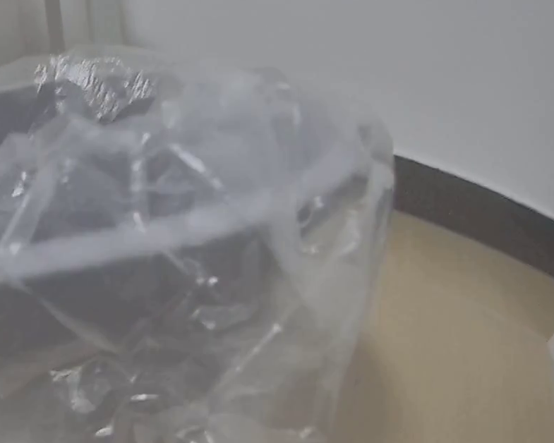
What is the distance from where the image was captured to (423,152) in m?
0.647

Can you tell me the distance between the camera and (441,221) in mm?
676

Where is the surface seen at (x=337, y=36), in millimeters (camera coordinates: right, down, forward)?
(110, -293, 608)

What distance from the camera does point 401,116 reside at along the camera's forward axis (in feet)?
2.080

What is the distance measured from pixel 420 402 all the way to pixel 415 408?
11mm

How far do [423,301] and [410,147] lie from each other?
27.8 cm

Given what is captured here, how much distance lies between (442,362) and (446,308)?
101 millimetres

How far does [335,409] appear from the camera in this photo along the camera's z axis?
303mm

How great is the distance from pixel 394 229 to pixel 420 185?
99 millimetres

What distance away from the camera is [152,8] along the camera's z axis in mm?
648

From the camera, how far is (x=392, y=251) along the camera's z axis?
57.1cm

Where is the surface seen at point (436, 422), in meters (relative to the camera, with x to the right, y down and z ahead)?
(0.164, 0.171, 0.321)

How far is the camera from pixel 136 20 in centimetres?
66.4

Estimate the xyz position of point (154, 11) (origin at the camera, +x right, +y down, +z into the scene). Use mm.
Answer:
(-190, -403, 651)

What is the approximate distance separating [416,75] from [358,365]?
0.459 m

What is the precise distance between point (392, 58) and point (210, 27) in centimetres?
29.9

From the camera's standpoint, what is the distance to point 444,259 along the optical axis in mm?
588

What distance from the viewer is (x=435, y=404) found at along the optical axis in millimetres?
339
